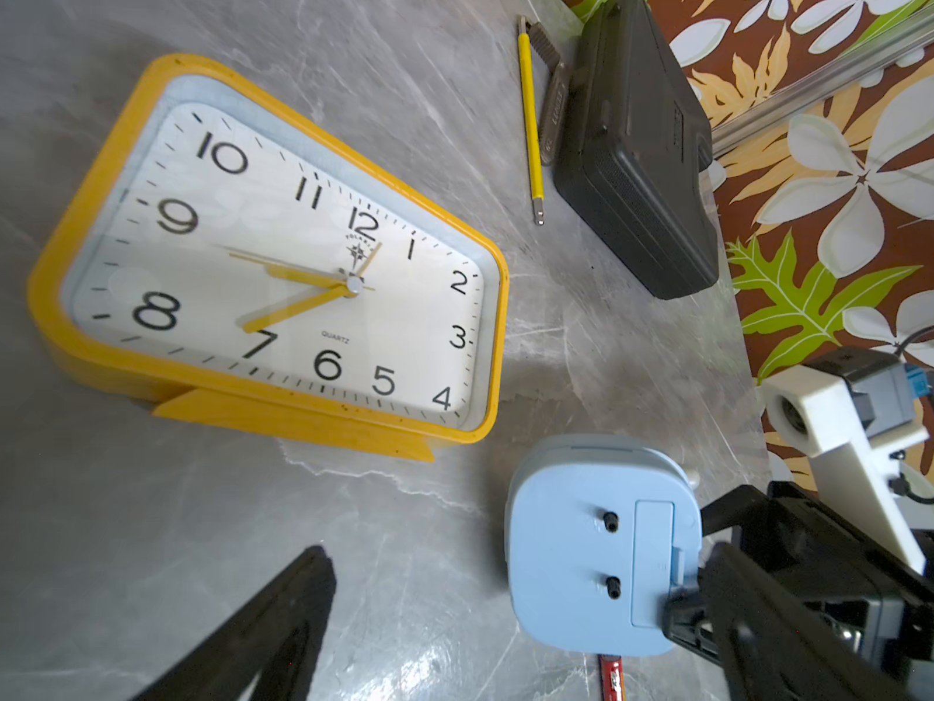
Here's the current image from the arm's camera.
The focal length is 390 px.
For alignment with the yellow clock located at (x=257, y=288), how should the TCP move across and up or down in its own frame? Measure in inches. 3.5 to the left; 1.8 up
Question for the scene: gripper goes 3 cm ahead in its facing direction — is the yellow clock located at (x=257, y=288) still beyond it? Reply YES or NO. YES.
